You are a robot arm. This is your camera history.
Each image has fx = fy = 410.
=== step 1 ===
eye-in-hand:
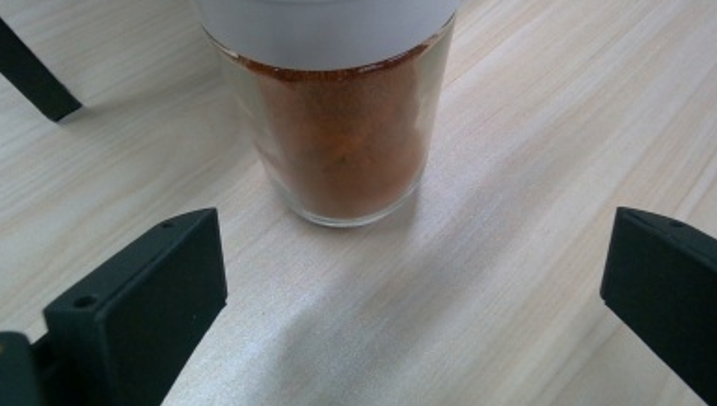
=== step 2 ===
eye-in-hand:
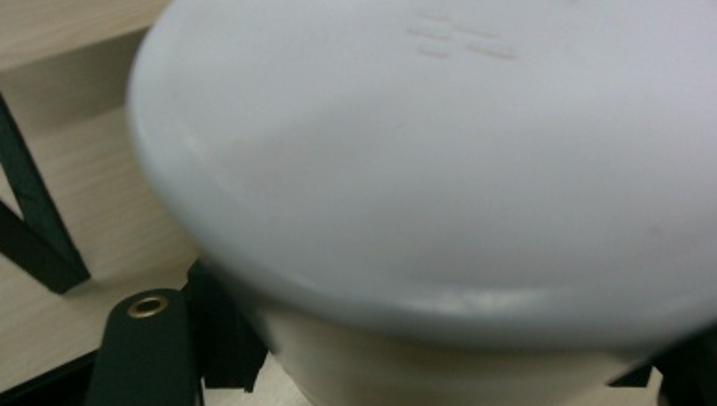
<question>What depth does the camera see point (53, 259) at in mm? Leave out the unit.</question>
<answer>132</answer>
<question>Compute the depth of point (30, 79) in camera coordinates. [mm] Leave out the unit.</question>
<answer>207</answer>
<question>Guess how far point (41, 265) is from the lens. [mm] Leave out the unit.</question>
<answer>131</answer>
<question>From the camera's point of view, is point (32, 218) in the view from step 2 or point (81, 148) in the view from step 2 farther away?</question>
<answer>point (81, 148) in the view from step 2</answer>
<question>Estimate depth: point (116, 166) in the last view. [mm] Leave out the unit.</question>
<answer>179</answer>
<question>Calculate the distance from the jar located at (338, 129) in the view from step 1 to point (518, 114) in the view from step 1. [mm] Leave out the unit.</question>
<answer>105</answer>
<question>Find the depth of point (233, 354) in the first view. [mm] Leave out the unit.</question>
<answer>132</answer>
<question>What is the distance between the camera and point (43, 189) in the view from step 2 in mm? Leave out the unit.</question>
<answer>168</answer>
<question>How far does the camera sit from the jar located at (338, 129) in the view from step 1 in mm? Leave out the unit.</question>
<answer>100</answer>
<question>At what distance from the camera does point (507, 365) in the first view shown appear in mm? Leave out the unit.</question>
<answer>126</answer>
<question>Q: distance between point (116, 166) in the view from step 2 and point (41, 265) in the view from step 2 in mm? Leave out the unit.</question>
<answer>60</answer>
